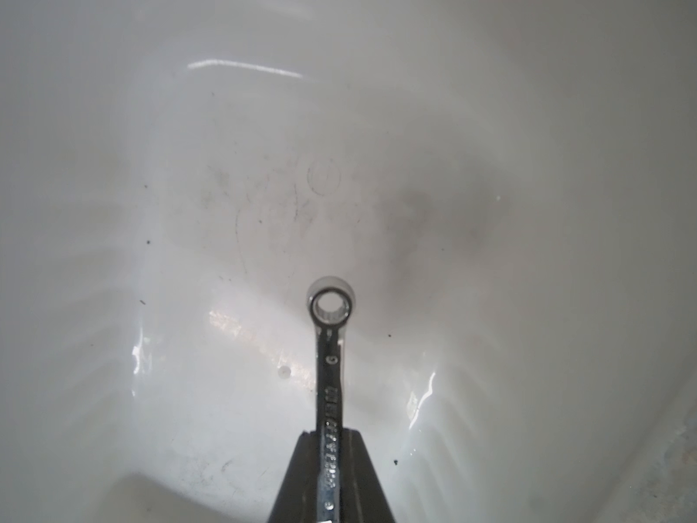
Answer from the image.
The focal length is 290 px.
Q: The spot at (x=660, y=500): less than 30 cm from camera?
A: Yep.
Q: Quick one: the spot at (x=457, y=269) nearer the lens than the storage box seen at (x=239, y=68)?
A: Nope.
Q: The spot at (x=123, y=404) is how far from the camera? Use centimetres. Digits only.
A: 12.9
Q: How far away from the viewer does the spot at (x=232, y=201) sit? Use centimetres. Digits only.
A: 11.0
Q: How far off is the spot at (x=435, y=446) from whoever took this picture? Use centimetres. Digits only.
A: 15.1
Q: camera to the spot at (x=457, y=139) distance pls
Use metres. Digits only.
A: 0.109
